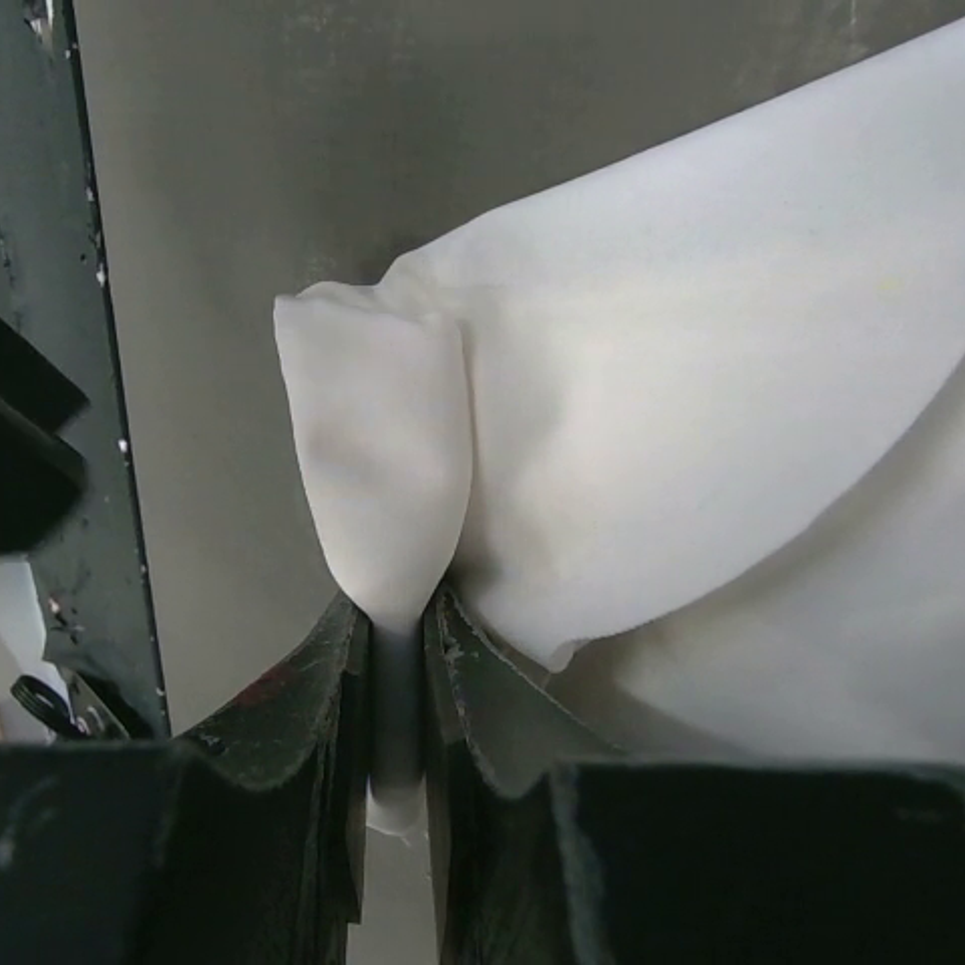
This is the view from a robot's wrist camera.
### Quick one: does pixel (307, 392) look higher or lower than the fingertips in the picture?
higher

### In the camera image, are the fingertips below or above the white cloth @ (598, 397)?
below

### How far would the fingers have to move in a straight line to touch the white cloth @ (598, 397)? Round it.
0.06 m

